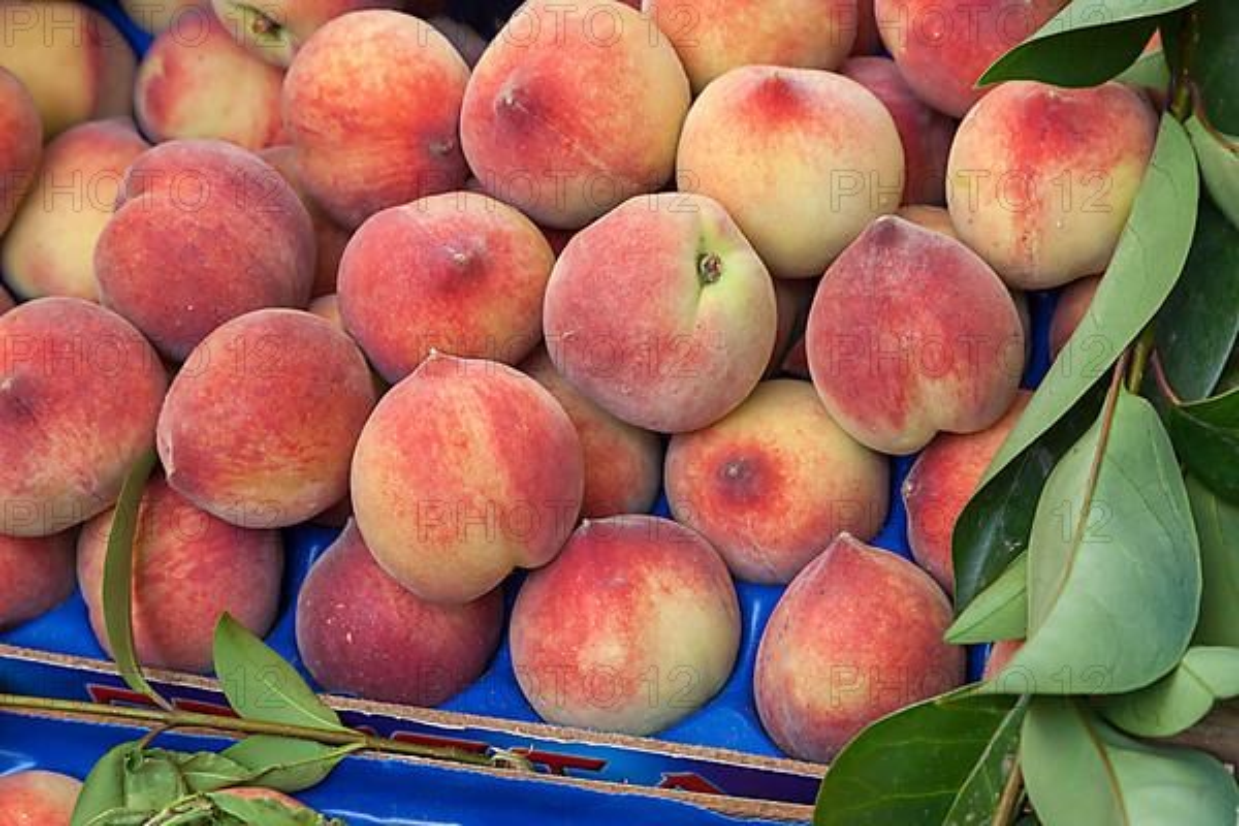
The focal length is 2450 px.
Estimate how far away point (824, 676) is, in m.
0.69
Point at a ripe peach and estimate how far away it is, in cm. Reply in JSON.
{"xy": [465, 478], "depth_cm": 70.3}
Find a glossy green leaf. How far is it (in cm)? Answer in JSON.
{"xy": [1085, 356], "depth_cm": 64.9}
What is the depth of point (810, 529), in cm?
73.1
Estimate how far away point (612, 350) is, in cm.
71.9
